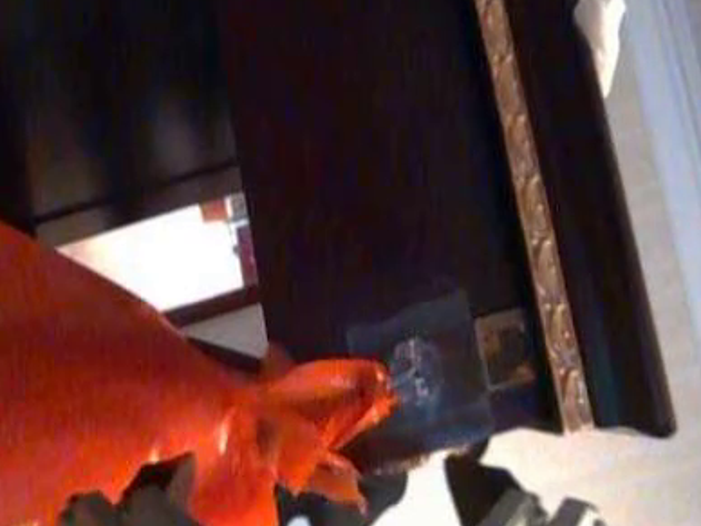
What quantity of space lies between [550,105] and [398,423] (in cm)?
13.7

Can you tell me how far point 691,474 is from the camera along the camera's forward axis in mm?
2572

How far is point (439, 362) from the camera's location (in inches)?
11.57

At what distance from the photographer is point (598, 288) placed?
0.939 ft

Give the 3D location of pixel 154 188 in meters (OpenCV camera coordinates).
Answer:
(-0.436, -0.123, 1.268)

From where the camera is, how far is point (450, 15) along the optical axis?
1.034 ft

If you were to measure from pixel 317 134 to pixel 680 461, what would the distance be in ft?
9.000

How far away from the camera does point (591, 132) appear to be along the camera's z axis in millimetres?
292

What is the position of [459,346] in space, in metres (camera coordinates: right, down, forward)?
(0.053, 0.031, 0.296)

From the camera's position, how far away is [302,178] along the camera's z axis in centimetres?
30.1

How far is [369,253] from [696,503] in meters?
2.769

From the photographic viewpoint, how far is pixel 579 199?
29.1 cm

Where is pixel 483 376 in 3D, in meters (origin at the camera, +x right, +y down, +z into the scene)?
(0.064, 0.042, 0.295)

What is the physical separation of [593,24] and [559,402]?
0.438ft

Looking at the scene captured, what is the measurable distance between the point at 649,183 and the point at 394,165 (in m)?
2.958

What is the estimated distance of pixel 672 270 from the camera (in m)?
2.880

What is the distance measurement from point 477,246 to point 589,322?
58 millimetres

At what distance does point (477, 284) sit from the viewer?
300 mm
